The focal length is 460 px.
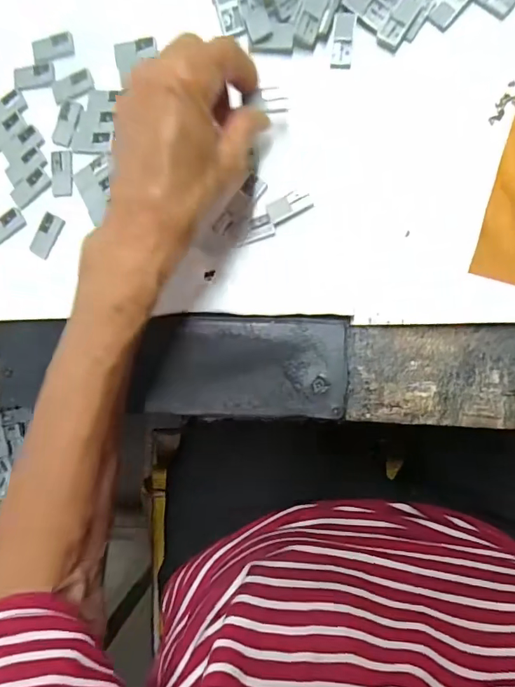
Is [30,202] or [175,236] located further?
[30,202]

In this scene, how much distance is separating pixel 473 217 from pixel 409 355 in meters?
0.084

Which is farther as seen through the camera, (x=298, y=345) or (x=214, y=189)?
(x=298, y=345)

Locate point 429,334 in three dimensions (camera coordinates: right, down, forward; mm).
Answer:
(100, -5, 267)

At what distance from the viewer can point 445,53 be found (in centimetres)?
27.2

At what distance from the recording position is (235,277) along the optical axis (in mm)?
275

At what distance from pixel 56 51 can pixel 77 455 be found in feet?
0.847

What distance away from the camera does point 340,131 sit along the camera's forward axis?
0.912ft

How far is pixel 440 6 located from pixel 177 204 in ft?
0.683

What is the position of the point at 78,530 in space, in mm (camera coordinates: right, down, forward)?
(-87, 91, 225)

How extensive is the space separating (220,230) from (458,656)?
25.1 centimetres

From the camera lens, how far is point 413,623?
22.7cm

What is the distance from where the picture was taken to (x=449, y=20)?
26.9 cm

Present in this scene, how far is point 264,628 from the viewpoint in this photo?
222 mm

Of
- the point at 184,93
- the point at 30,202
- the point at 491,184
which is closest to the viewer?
the point at 184,93

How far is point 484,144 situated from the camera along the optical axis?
0.864 feet

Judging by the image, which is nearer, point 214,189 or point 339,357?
point 214,189

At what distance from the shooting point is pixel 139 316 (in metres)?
0.210

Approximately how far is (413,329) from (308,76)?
0.166 meters

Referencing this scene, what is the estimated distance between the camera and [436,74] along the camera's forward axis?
273mm

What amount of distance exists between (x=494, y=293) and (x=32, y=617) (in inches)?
11.07

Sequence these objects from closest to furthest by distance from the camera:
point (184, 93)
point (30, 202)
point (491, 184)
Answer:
point (184, 93) → point (491, 184) → point (30, 202)

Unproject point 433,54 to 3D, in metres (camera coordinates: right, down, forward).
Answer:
(0.104, -0.171, 0.272)
